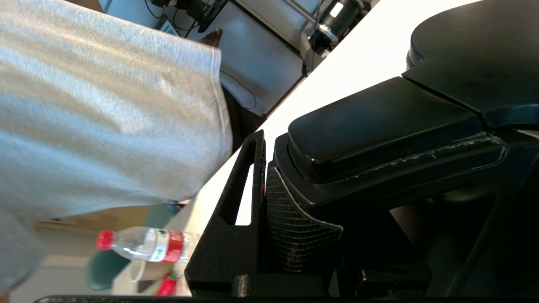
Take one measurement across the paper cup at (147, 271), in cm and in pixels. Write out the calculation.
Real size ≈ 9.4 cm
Edges: (130, 271), (171, 271)
Size in pixels = 171 − 130 = 41 px
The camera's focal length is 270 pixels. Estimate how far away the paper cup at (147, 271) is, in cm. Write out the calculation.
Distance = focal length × real size / size in pixels = 270 × 9.4 / 41 = 61.9 cm
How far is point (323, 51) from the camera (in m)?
1.366
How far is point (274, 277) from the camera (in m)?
0.064
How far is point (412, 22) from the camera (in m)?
0.383
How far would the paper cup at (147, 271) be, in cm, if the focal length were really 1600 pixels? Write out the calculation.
Distance = focal length × real size / size in pixels = 1600 × 9.4 / 41 = 366.8 cm
